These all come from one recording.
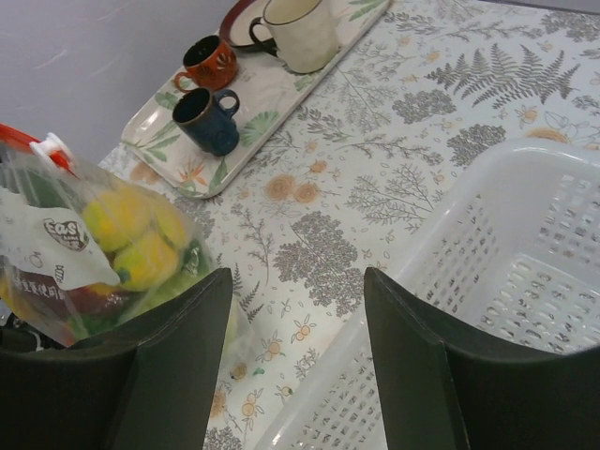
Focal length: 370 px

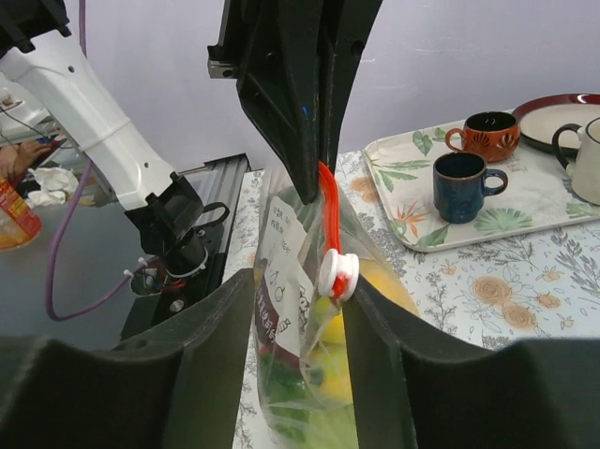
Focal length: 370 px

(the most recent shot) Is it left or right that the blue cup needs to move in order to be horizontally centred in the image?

left

